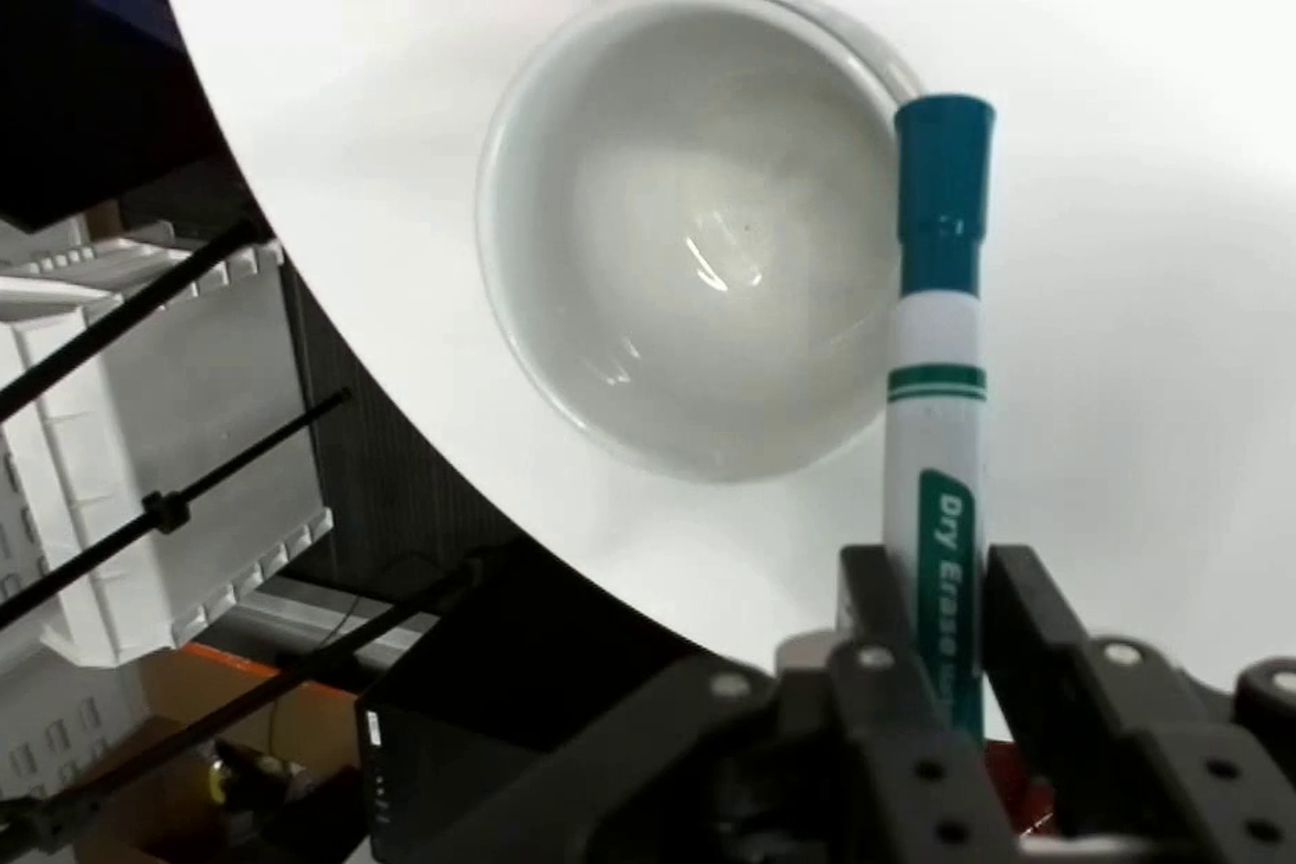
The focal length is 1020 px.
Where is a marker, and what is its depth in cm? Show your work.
Pixel: (936, 404)
Edge pixels: (887, 415), (981, 416)
Apparent size = sqrt((981 - 887)^2 + (416 - 415)^2) = 94 px
Physical size ≈ 1.6 cm
Distance from the camera = focal length * physical size / apparent size = 1020 * 1.6 / 94 = 17.4 cm
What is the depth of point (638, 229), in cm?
32.5
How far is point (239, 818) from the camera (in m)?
1.696
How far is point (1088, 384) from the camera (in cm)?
32.9
